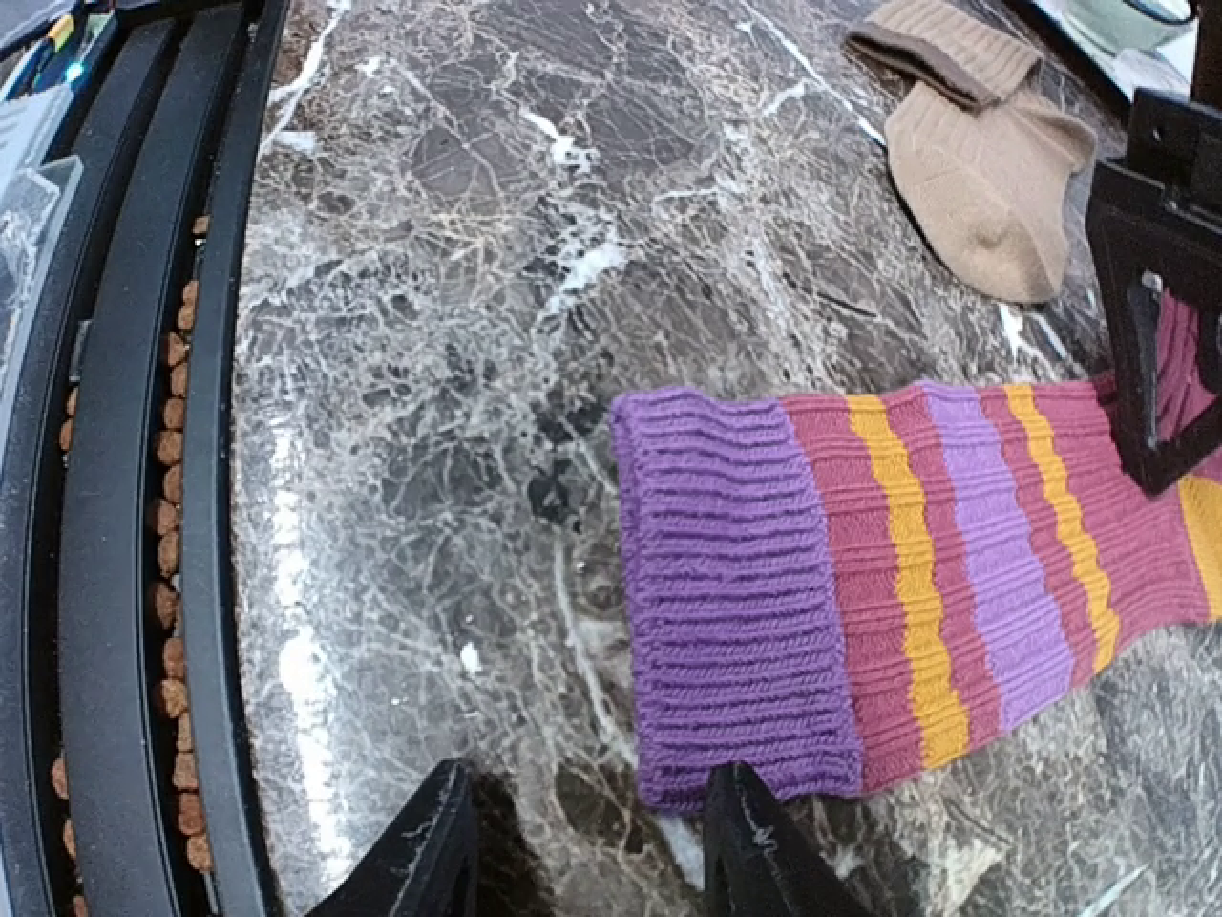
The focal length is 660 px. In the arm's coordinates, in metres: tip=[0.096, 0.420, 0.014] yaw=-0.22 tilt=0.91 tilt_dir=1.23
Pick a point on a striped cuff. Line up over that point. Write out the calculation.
Striped cuff: pixel (739, 673)
Going straight down, the gripper lands at: (589, 790)
Error right in the picture ≈ 0.024 m
Error up in the picture ≈ 0.019 m
Picture right, in the arm's axes = (cos(yaw), sin(yaw)) = (cos(-0.22), sin(-0.22)) = (0.976, -0.218)
Picture up, in the arm's axes = (-sin(yaw), cos(yaw)) = (0.218, 0.976)
Move = error right * picture right + error up * picture up = 0.024 * (0.976, -0.218) + 0.019 * (0.218, 0.976) = (0.028, 0.013) m
Target = tip + move = (0.096, 0.420) + (0.028, 0.013) = (0.124, 0.433) m
Length of the move = sqrt(0.028^2 + 0.013^2) = 0.031 m
Lined up to begin with (within 0.02 m)? 0.031 >= 0.02, so no
